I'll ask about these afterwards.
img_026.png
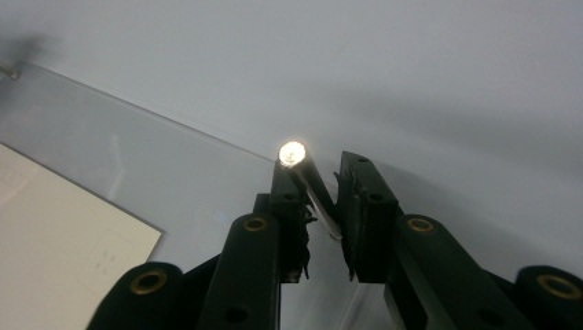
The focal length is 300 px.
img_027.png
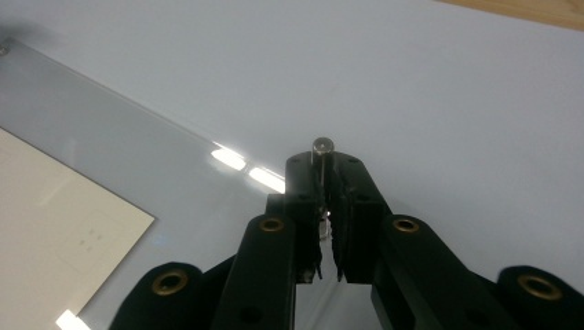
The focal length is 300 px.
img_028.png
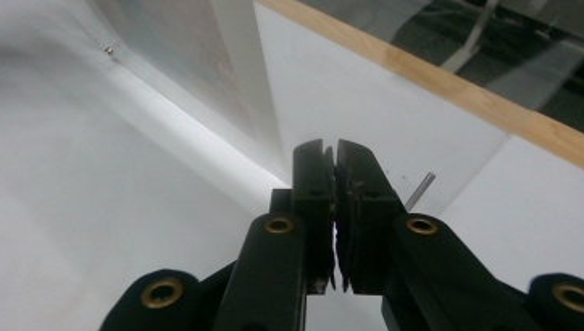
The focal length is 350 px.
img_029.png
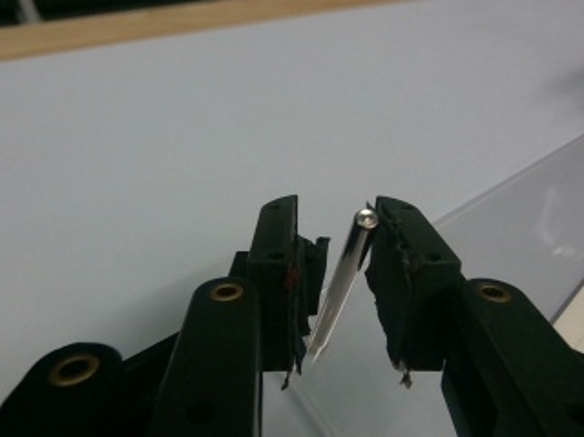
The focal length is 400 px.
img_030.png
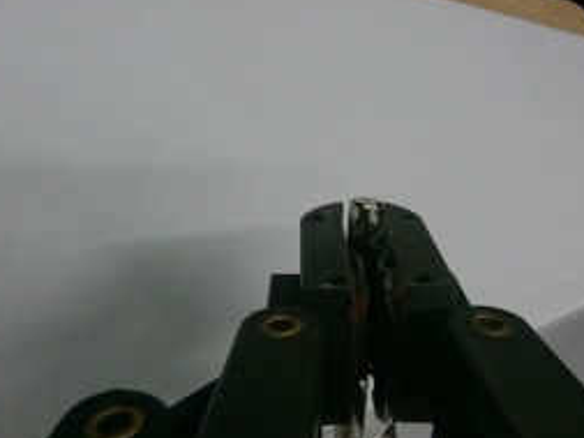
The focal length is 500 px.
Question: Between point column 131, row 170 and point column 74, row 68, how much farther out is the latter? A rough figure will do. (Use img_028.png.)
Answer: Around 7 cm

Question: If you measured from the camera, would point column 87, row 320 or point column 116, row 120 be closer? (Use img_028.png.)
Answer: Point column 87, row 320

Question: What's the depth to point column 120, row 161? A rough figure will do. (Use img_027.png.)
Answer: Around 18 cm

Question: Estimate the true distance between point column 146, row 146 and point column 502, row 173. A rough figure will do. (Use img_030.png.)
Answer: Around 16 cm

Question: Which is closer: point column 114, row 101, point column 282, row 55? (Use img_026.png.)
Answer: Point column 282, row 55

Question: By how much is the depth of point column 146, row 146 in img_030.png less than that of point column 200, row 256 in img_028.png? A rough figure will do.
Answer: 8 cm

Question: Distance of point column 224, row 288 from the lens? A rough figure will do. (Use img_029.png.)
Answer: Around 7 cm

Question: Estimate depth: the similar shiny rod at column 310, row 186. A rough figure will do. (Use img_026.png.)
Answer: Around 9 cm

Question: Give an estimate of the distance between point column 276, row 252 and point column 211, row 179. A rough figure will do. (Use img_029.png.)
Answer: Around 12 cm

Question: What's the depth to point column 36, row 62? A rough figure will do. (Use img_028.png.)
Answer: Around 34 cm

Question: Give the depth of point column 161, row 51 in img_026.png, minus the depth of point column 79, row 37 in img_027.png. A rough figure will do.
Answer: -5 cm

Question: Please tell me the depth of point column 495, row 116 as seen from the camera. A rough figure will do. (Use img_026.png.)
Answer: Around 12 cm

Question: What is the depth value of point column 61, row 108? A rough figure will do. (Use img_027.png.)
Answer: Around 21 cm

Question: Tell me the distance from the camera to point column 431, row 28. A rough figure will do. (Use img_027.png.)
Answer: Around 22 cm

